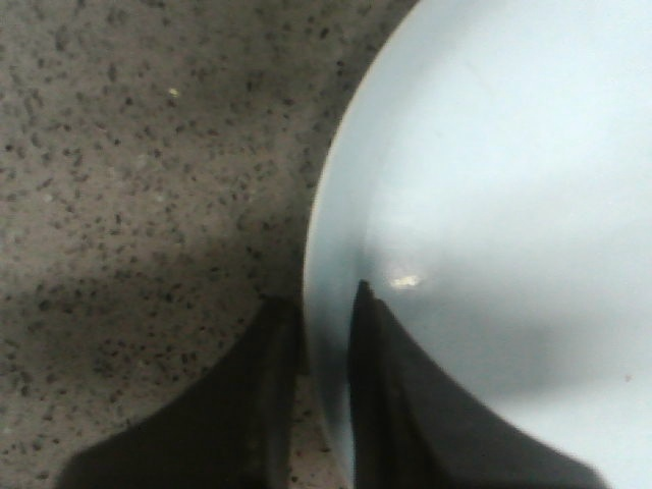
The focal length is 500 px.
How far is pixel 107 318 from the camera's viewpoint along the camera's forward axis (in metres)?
0.12

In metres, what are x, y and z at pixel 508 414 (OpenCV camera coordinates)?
(0.046, 0.049, 0.128)

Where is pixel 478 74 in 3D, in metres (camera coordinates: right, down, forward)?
(0.036, -0.035, 0.119)

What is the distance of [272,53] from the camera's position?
0.396 feet

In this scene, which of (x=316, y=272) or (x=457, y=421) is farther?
(x=316, y=272)

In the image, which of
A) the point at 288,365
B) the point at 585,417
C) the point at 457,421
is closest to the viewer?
the point at 457,421

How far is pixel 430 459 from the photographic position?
2.39 inches

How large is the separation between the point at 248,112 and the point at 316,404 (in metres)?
0.07

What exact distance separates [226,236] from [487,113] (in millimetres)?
70

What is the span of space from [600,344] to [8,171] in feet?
0.49

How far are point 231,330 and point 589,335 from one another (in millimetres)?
90

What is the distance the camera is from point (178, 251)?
12.2 centimetres

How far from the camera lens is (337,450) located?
121 millimetres

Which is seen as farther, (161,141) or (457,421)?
(161,141)

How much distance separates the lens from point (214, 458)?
5.7 cm

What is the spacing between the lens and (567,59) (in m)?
0.12

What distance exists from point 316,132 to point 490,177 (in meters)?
0.04

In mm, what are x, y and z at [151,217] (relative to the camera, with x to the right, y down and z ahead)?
(-42, -1, 121)

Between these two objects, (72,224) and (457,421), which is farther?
(72,224)

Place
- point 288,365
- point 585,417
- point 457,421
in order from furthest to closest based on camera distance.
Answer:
point 585,417, point 288,365, point 457,421

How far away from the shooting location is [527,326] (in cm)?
12.7

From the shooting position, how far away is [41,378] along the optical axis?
0.397 ft

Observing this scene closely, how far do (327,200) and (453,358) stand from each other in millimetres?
52
